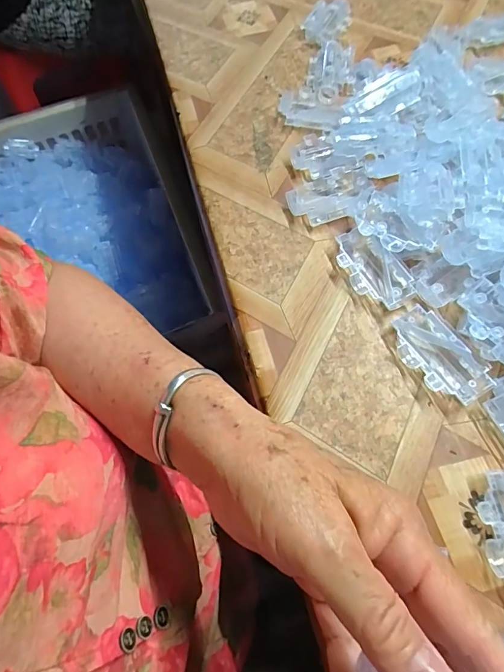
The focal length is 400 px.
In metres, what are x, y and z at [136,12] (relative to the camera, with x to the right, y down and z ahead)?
(-0.197, -0.553, 0.634)

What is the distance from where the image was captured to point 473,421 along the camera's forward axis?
0.875ft

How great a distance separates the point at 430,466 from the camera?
25.7 centimetres

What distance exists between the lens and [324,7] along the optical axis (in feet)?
1.29

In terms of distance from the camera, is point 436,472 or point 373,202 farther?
point 373,202

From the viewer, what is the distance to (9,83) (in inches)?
45.49

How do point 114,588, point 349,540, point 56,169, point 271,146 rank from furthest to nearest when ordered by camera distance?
point 56,169 > point 271,146 > point 114,588 > point 349,540

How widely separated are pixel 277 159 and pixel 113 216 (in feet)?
1.46

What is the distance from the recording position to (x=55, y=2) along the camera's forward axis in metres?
0.68

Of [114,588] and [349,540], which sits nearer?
[349,540]

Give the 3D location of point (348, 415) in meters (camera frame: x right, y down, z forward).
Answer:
(0.063, 0.051, 0.270)

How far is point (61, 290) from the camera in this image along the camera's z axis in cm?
27.1

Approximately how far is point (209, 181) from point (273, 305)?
0.439 feet

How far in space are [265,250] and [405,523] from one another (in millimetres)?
214

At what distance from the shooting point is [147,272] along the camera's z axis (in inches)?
28.23

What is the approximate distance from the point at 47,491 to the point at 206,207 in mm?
240

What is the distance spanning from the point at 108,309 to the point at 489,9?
49.5 cm

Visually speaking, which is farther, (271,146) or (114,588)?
(271,146)

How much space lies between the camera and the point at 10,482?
0.627ft

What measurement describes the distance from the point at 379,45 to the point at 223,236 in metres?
0.28

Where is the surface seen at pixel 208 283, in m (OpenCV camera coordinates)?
(-0.074, -0.089, 0.661)

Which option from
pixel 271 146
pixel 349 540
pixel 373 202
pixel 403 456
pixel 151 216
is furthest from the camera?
pixel 151 216

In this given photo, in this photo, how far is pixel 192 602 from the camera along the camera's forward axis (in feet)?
0.93
